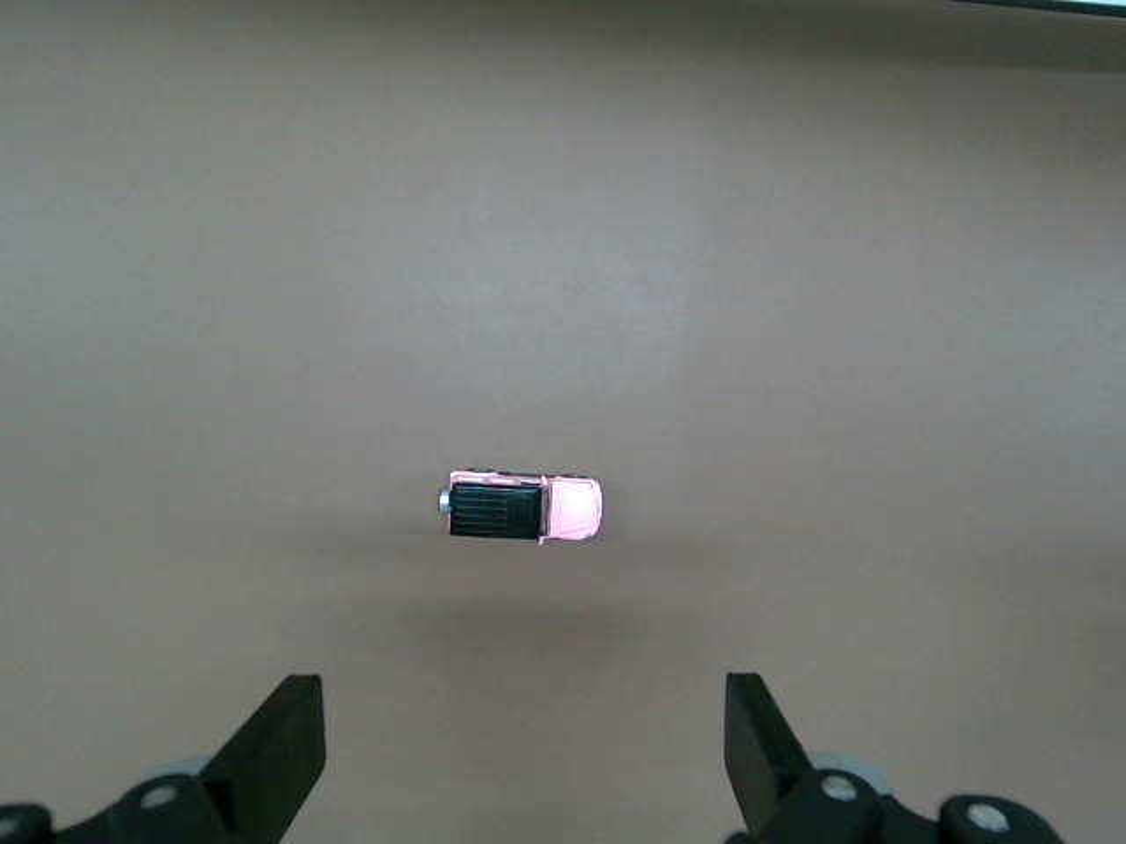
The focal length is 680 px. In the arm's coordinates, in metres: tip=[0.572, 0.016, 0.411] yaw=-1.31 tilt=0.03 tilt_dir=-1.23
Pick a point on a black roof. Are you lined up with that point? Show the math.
Black roof: pixel (482, 510)
Spot straight below the gripper: (543, 460)
Gap right in the picture: about -0.049 m
Gap up in the picture: about -0.033 m
Picture right, in the arm's axes = (cos(yaw), sin(yaw)) = (cos(-1.31), sin(-1.31)) = (0.258, -0.966)
Picture up, in the arm's axes = (-sin(yaw), cos(yaw)) = (0.966, 0.258)
Move = gap right * picture right + gap up * picture up = -0.049 * (0.258, -0.966) + (-0.033) * (0.966, 0.258) = (-0.045, 0.039) m
Target = tip + move = (0.572, 0.016) + (-0.045, 0.039) = (0.527, 0.055) m
Distance to move = sqrt((-0.045)^2 + 0.039^2) = 0.060 m
Lined up (within 0.02 m)? 0.060 >= 0.02, so no
